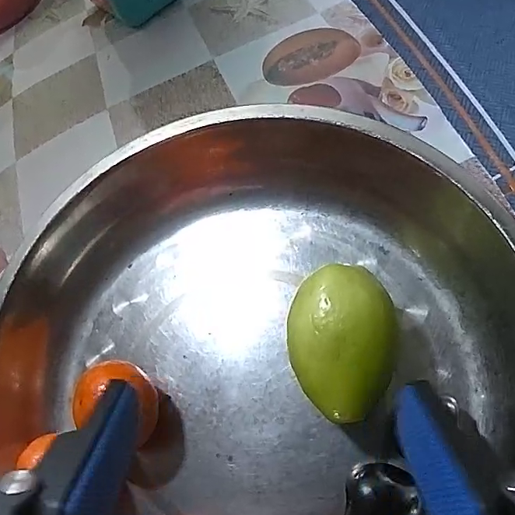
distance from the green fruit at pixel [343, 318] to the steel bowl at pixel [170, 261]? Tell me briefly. I'd say 3.6 inches.
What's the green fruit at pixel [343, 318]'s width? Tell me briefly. The green fruit at pixel [343, 318]: about 1.4 inches.
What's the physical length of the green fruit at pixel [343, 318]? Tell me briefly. Best guess, 2.1 inches.
